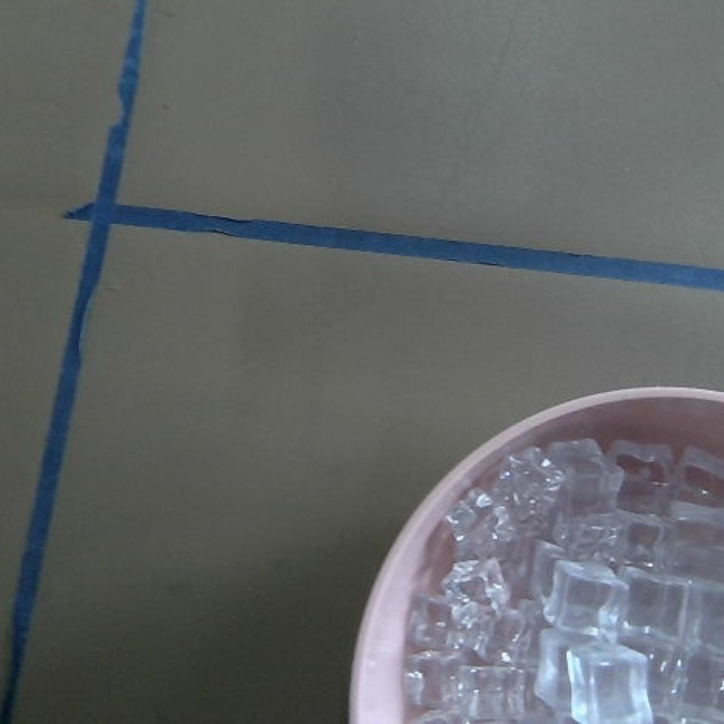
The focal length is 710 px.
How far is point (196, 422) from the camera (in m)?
0.34
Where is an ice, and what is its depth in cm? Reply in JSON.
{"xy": [607, 673], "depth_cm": 26.4}
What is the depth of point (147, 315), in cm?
34.7
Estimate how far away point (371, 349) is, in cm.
34.0
